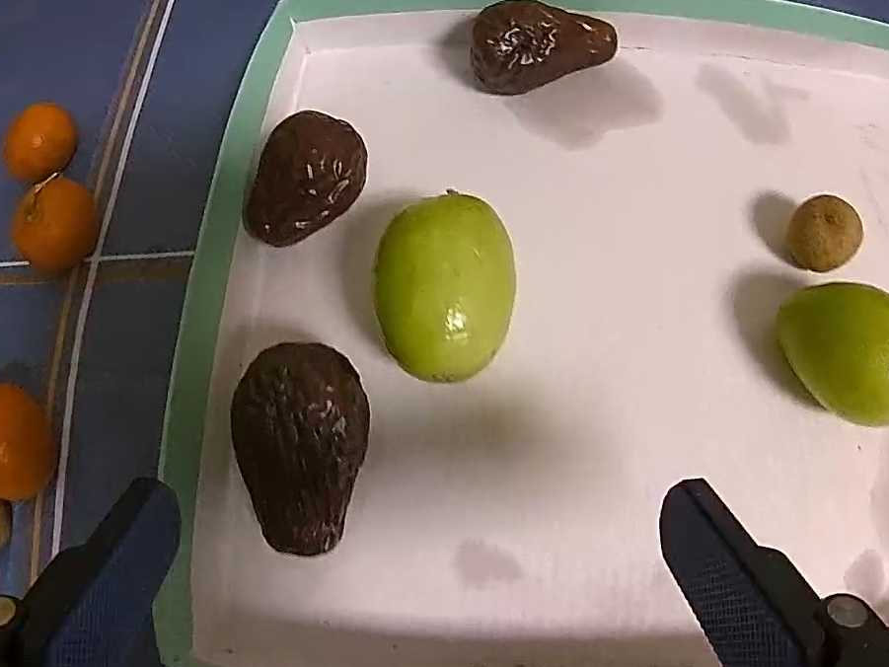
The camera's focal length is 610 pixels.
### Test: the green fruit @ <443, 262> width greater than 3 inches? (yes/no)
no

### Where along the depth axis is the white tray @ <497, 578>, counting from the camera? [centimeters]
Estimated at 15.4 centimeters.

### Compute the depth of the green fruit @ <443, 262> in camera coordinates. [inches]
Somewhere near 5.9 inches.

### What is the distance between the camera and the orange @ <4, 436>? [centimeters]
Roughly 15.7 centimeters from the viewpoint.

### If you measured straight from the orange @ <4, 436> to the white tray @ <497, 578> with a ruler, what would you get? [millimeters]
The distance is about 157 millimeters.

